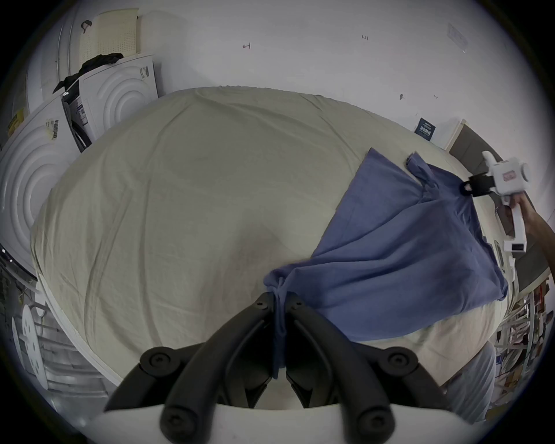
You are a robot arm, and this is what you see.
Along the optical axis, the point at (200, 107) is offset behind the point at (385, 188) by 15.9 centimetres.
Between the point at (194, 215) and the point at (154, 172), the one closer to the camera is the point at (194, 215).
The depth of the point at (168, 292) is 13.0 centimetres.
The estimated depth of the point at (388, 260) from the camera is 17.2 centimetres.
